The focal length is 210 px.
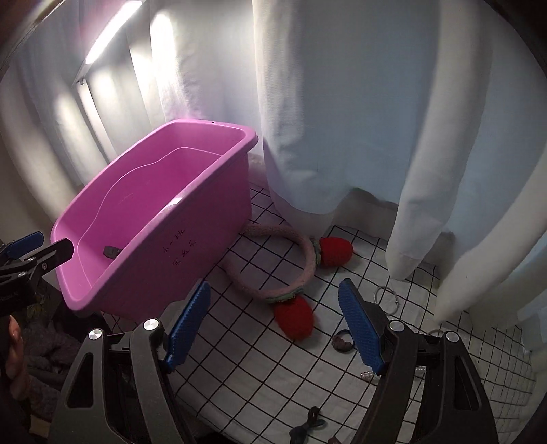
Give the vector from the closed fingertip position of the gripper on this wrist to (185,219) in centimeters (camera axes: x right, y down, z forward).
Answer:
(-11.3, -5.4, 11.8)

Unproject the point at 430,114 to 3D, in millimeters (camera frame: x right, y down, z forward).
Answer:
(161, -123, 146)

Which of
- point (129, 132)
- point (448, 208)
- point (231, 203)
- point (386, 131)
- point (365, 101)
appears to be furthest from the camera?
point (129, 132)

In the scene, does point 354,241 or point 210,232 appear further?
point 354,241

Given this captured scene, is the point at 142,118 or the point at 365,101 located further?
the point at 142,118

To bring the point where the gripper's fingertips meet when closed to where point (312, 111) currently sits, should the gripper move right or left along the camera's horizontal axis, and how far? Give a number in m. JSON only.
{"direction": "right", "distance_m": 0.043}

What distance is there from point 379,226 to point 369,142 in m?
0.17

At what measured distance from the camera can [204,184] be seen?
23.1 centimetres

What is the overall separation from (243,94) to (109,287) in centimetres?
37.0

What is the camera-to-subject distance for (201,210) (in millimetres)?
266

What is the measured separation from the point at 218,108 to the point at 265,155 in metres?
0.15

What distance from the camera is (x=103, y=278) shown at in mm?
155

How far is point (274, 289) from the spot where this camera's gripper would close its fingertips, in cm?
22.1

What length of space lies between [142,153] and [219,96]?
196 millimetres

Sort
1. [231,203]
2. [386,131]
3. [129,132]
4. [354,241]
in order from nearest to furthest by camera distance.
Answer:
1. [386,131]
2. [231,203]
3. [354,241]
4. [129,132]

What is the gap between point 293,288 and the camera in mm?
304

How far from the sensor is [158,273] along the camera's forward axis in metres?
0.24

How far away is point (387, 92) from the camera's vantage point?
208mm

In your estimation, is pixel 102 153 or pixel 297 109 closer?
pixel 297 109

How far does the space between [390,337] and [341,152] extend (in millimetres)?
261

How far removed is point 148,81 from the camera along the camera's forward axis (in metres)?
0.33

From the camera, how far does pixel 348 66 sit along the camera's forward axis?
175mm

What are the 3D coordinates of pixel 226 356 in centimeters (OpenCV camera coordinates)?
(-7.5, 19.1, 27.9)

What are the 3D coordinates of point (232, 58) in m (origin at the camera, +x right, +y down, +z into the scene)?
(-0.075, -0.308, 0.269)

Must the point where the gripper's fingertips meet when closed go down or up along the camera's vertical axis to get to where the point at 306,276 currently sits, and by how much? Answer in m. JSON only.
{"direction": "down", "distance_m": 0.030}

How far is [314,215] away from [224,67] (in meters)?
0.32

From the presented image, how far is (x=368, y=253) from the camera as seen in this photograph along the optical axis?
0.37 meters
